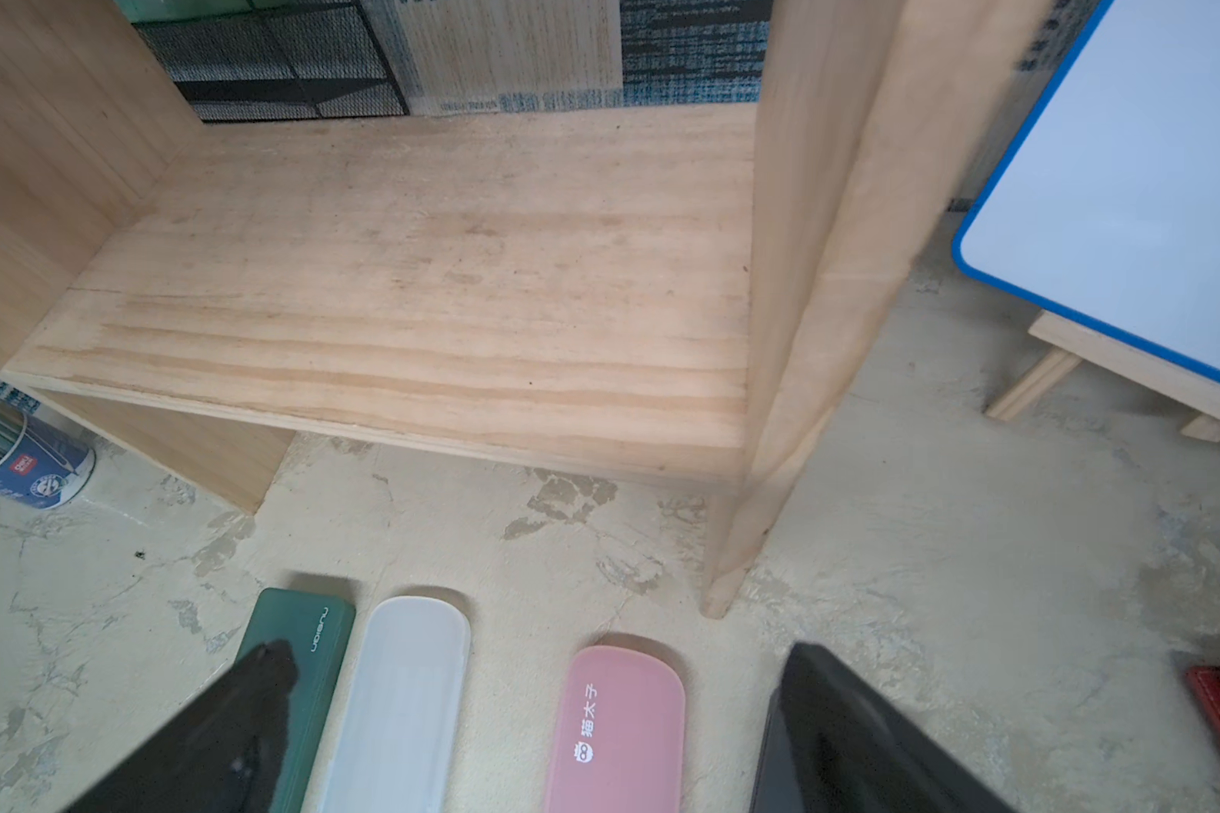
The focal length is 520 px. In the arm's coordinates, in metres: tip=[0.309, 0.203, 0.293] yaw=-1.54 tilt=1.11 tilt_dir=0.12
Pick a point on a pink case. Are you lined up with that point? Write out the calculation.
Pink case: at (619, 721)
Where the gripper would land if it went straight down: (620, 763)
Gap right in the image ≈ 0.002 m
Gap up in the image ≈ 0.020 m
Image right, in the arm's axes = (cos(yaw), sin(yaw)) = (cos(-1.54), sin(-1.54)) = (0.031, -1.000)
Image up, in the arm's axes = (-sin(yaw), cos(yaw)) = (1.000, 0.031)
Move = gap right × image right + gap up × image up = 0.002 × (0.031, -1.000) + 0.020 × (1.000, 0.031) = (0.020, -0.001) m
New position = tip + move = (0.309, 0.203) + (0.020, -0.001) = (0.329, 0.202) m
Distance to move = √(0.020² + (-0.001)²) = 0.02002 m
Lined up (within 0.02 m)? 0.02002 ≥ 0.02, so no
